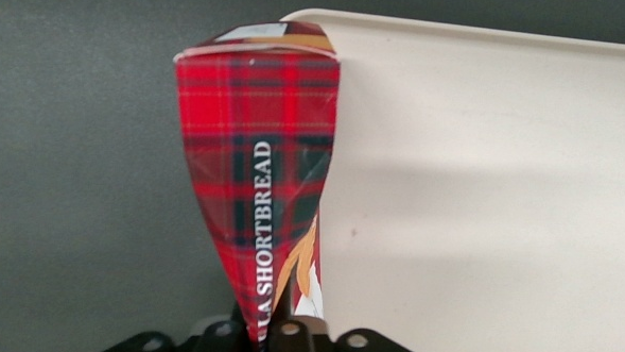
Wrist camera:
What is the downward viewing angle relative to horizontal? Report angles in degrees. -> about 78 deg
